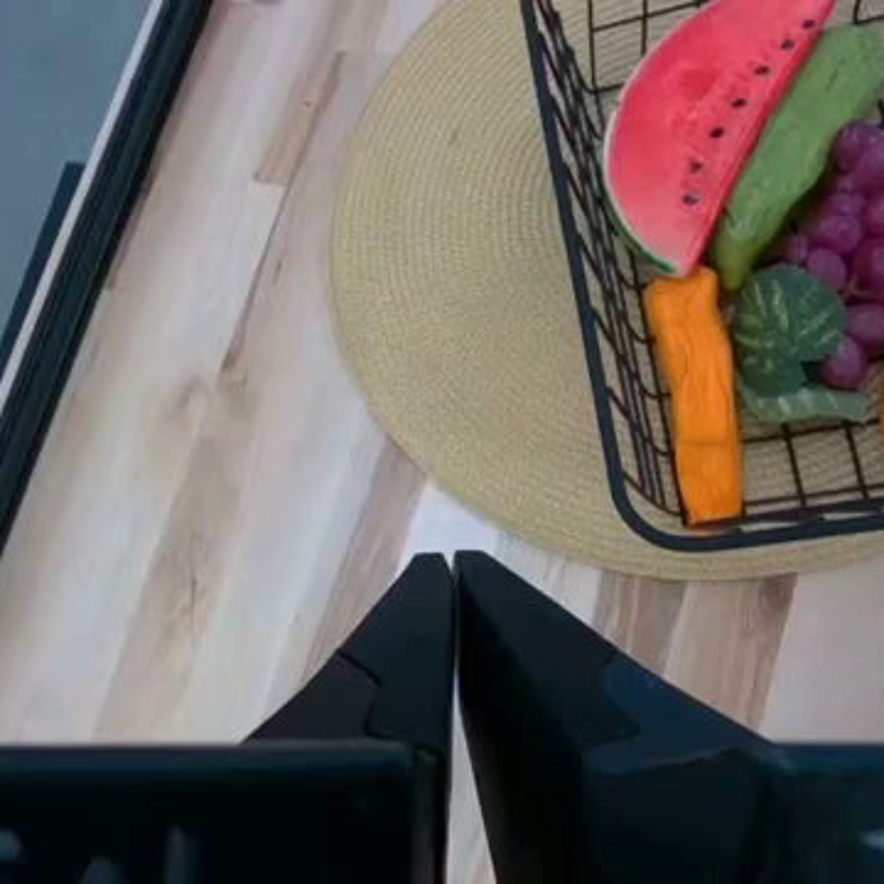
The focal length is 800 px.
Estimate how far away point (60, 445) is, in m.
0.464
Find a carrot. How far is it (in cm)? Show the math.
Position in the image: (686, 298)
Opposite edges: (679, 279), (722, 516)
Apparent size = sqrt((722 - 679)**2 + (516 - 279)**2) = 241 px
Real size ~ 10.6 cm
Distance = focal length * real size / apparent size = 800 * 10.6 / 241 = 35.2 cm
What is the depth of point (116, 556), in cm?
44.0
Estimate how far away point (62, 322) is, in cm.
46.6
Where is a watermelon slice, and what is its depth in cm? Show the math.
Position in the image: (705, 84)
Opposite edges: (634, 74), (755, 139)
Apparent size = sqrt((755 - 634)**2 + (139 - 74)**2) = 137 px
Real size ~ 6.4 cm
Distance = focal length * real size / apparent size = 800 * 6.4 / 137 = 37.4 cm
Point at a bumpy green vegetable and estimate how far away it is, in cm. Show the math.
Position in the image: (838, 87)
Opposite edges: (761, 136), (822, 174)
Apparent size = sqrt((822 - 761)**2 + (174 - 136)**2) = 72 px
Real size ~ 3.0 cm
Distance = focal length * real size / apparent size = 800 * 3.0 / 72 = 33.3 cm
